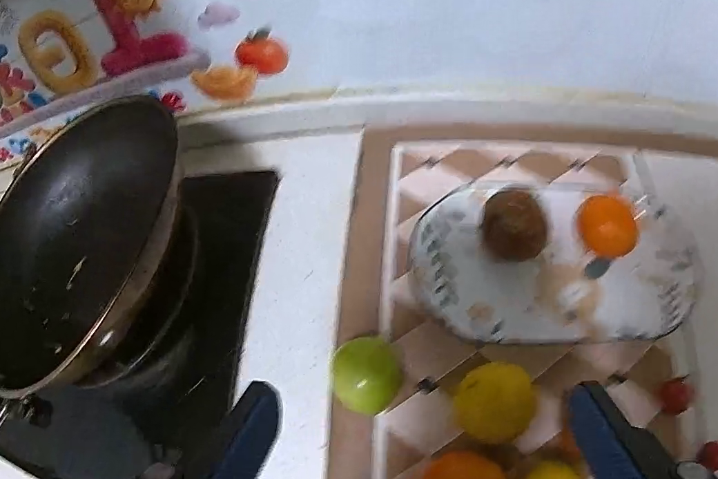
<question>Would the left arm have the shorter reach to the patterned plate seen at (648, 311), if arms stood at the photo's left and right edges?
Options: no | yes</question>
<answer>no</answer>
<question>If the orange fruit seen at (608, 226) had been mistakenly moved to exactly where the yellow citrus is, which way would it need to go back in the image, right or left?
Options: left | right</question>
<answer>right</answer>
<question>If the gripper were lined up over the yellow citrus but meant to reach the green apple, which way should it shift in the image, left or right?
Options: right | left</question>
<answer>left</answer>
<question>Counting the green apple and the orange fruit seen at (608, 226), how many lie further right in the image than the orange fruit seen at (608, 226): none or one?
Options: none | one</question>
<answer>none</answer>
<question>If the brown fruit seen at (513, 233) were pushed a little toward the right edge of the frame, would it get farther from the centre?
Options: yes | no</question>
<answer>yes</answer>
